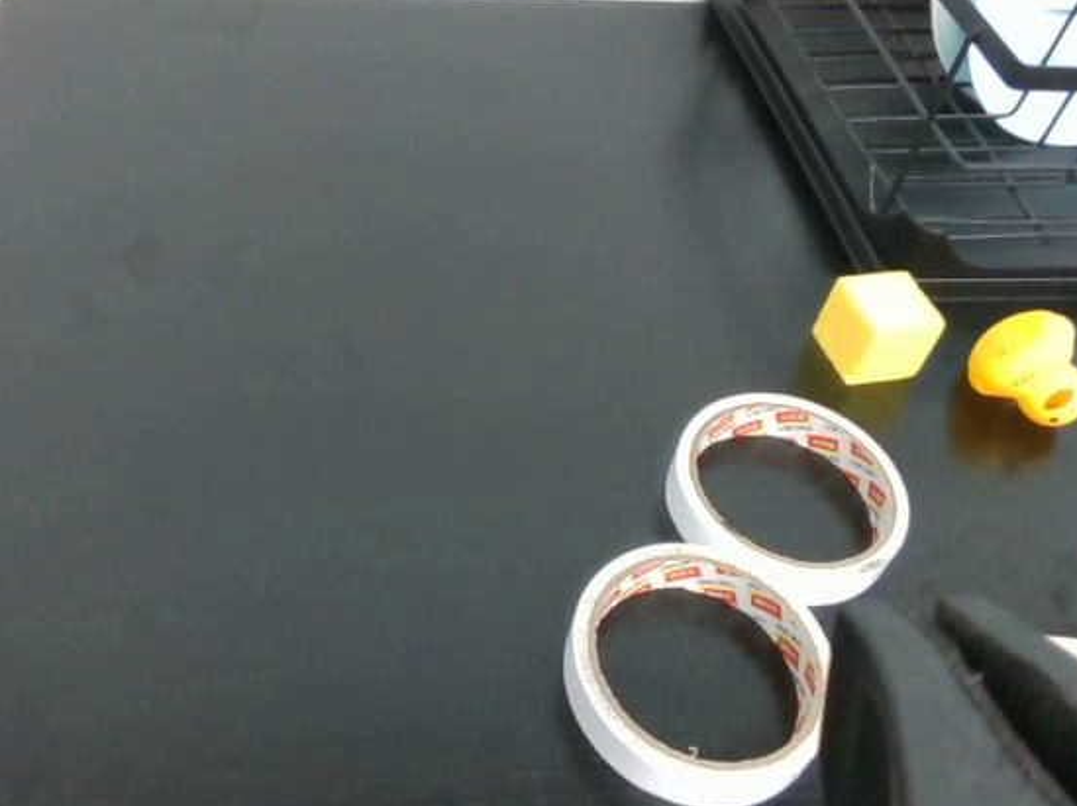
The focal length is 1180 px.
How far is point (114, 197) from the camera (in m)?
0.562
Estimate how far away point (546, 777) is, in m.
0.388
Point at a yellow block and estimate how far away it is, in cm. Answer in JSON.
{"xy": [881, 326], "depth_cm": 51.9}
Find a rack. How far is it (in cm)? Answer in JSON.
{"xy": [928, 193], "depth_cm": 63.8}
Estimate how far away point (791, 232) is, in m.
0.610
